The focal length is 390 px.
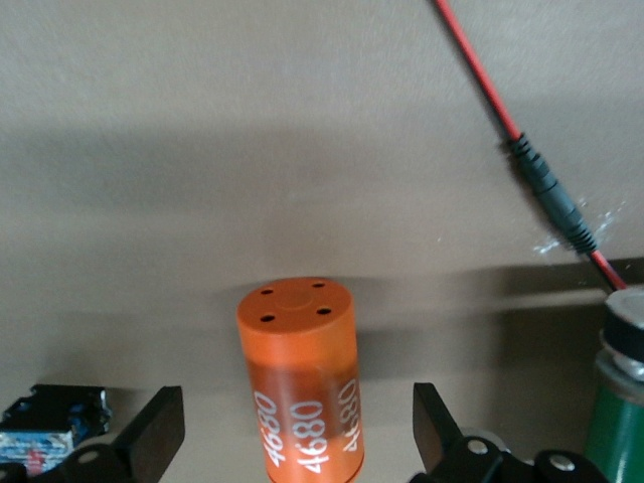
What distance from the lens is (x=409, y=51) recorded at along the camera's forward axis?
14.0cm

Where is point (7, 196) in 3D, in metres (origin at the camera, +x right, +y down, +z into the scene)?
(-0.125, -0.019, 0.153)

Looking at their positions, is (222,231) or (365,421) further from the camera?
(365,421)

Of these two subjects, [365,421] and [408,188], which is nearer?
[408,188]

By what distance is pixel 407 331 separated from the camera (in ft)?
0.591

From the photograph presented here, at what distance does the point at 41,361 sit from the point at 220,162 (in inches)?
5.08

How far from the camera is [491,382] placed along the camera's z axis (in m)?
0.191

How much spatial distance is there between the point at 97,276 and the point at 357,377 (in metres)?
0.118

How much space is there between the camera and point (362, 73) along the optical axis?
0.465 feet

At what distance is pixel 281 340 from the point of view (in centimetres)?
13.2

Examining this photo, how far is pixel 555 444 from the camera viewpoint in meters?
0.204

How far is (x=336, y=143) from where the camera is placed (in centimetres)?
15.0

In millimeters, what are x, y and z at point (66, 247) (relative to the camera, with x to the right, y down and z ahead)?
(-107, 1, 161)

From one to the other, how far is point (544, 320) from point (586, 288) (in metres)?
0.023

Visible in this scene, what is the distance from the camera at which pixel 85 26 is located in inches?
5.25

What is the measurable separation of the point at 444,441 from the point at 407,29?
0.447 ft

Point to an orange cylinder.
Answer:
(300, 377)

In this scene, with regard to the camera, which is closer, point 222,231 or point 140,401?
point 222,231
